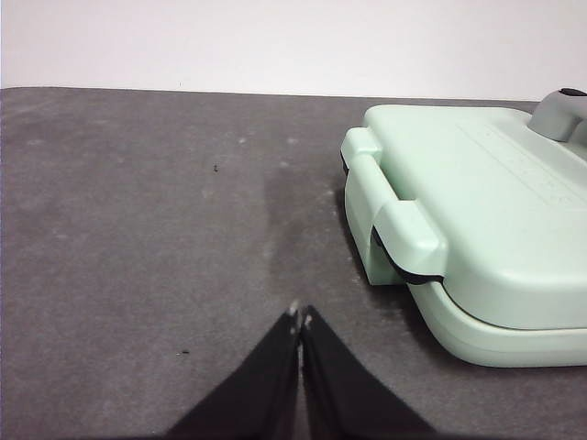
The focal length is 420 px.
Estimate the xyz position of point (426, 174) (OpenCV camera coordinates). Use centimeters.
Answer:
(8.4, -3.0, 27.7)

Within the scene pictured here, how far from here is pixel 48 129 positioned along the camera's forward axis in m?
0.512

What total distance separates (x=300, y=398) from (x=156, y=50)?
1.898ft

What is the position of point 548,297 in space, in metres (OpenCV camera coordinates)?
(0.121, 0.038, 0.204)

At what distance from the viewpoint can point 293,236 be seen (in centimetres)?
35.8

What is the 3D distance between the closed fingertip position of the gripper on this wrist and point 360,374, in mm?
42

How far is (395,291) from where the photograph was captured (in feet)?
1.006

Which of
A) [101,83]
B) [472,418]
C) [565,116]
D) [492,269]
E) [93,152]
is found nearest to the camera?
[492,269]

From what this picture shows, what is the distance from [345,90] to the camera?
0.705 m

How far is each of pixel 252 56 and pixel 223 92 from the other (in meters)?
0.074

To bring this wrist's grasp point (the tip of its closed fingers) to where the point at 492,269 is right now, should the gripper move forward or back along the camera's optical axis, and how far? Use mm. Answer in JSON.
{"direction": "forward", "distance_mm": 83}

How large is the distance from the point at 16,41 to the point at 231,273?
0.550 meters

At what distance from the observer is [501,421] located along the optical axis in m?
0.226

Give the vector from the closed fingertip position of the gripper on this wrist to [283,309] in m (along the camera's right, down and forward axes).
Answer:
(-0.012, 0.032, 0.163)

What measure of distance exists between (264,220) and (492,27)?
1.805 ft

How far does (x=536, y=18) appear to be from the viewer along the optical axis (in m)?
0.674

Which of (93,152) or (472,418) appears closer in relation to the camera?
(472,418)

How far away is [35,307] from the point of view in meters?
0.273

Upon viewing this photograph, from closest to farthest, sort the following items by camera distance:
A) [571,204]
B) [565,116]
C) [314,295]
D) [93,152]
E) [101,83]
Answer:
[571,204], [314,295], [565,116], [93,152], [101,83]

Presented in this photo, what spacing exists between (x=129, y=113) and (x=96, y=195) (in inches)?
9.05

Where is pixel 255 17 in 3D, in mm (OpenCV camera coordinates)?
(-67, -303, 625)

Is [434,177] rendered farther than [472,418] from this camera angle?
Yes

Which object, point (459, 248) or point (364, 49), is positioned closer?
point (459, 248)

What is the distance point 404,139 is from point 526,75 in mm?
543

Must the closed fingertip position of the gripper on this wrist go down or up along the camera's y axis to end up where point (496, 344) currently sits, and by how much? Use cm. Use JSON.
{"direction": "down", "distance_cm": 3.6}

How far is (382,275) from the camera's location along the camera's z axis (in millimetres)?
293

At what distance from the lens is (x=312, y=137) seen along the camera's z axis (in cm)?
54.9
